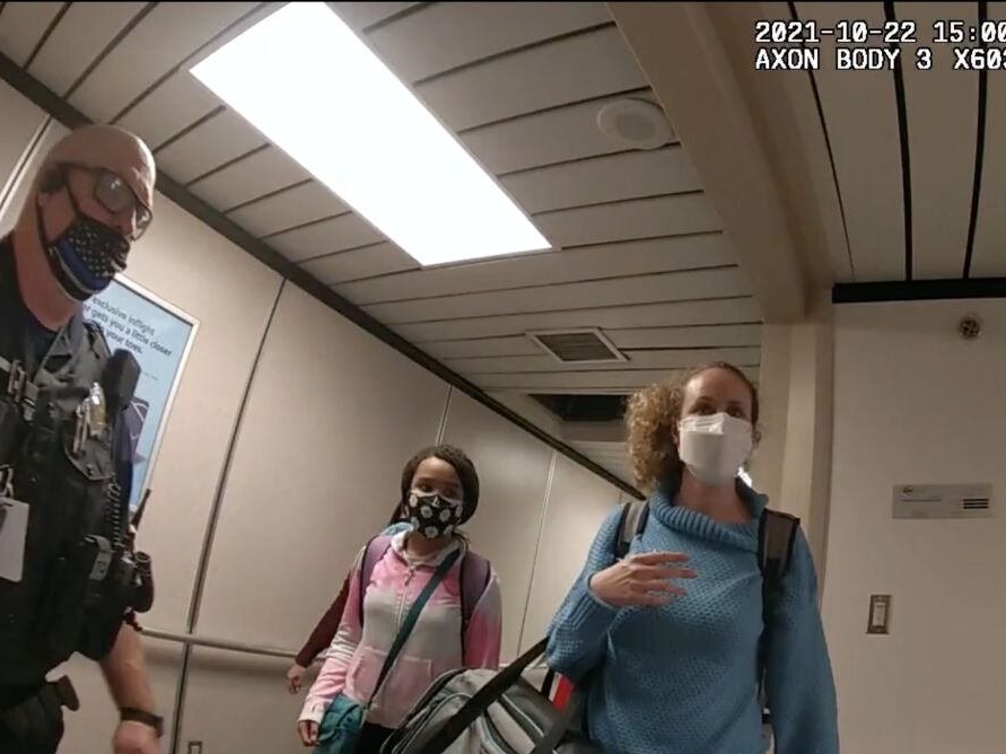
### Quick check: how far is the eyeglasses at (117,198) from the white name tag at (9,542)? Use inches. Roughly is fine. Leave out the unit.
16

